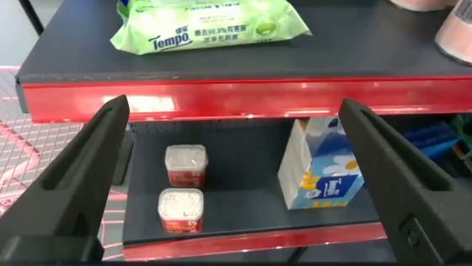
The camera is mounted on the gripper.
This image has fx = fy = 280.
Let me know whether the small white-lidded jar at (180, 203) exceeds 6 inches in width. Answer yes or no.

No.

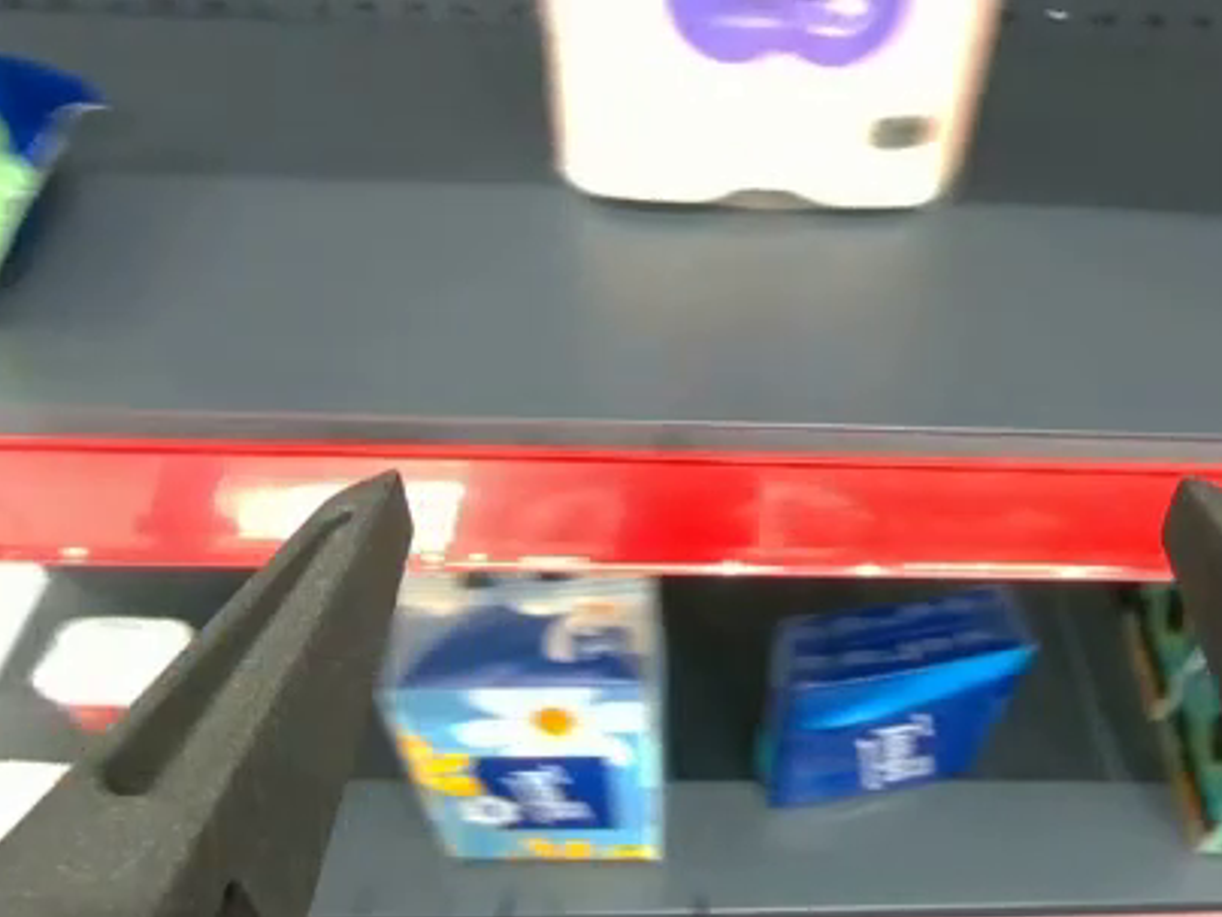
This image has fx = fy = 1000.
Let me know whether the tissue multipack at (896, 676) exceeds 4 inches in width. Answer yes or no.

Yes.

